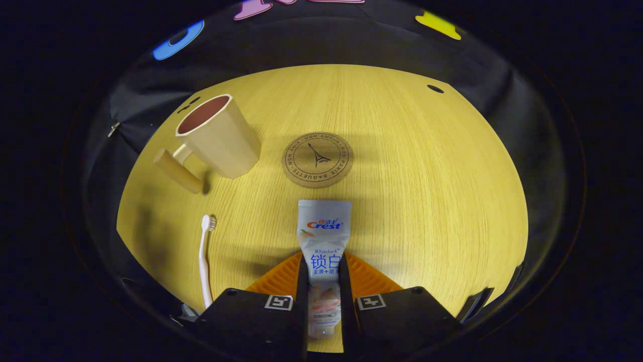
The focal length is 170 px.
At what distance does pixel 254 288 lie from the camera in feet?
0.254

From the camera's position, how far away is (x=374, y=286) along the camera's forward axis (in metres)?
0.082

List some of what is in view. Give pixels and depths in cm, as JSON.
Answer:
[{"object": "white toothpaste tube", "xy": [323, 242], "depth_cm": 12.6}, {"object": "cup", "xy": [216, 137], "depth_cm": 12.6}]

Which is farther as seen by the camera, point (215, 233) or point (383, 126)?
point (383, 126)

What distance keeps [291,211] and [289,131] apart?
14.6 cm

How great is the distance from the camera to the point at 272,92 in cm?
32.1

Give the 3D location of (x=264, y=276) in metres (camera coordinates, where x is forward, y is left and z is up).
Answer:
(0.095, 0.043, -0.076)

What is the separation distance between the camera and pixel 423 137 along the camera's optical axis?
0.682ft

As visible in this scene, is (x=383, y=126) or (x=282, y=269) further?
(x=383, y=126)

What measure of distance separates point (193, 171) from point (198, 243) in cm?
15.0

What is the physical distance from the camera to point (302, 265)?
0.375ft

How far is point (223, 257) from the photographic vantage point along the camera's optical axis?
5.89 inches

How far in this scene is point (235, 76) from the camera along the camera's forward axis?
1.410 ft

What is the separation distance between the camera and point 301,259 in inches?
4.91

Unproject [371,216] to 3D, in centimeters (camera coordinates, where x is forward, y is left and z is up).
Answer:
(16.0, -5.2, -3.7)

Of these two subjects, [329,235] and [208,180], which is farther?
[208,180]

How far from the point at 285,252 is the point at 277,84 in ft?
1.454

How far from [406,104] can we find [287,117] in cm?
23.8
